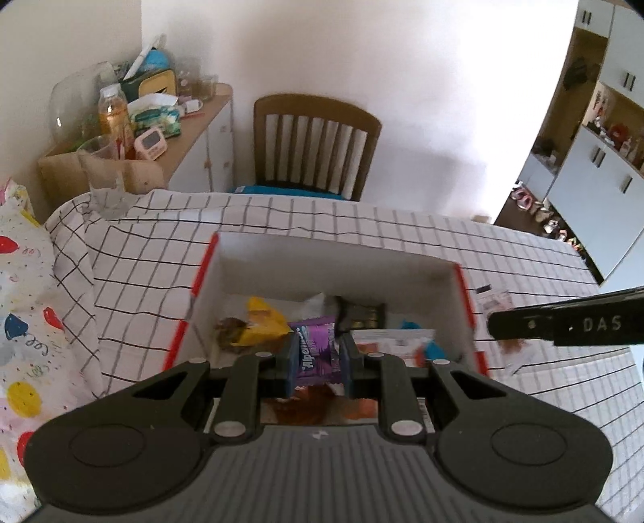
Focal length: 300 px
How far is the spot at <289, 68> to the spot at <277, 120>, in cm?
In the real scene, the spot at <289, 68> and the spot at <277, 120> are separated by 19.4 centimetres, point to point.
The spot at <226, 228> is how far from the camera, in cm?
The range from the camera to the spot at <226, 228> is 44.9 centimetres.
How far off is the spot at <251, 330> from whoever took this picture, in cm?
In this image, the depth of the spot at <251, 330> is roughly 28.6 centimetres.
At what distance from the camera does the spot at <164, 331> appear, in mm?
In this image, the depth of the spot at <164, 331> is roughly 319 millimetres.
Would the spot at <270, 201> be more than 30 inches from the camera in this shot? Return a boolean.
false
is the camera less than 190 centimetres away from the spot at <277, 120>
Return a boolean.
true
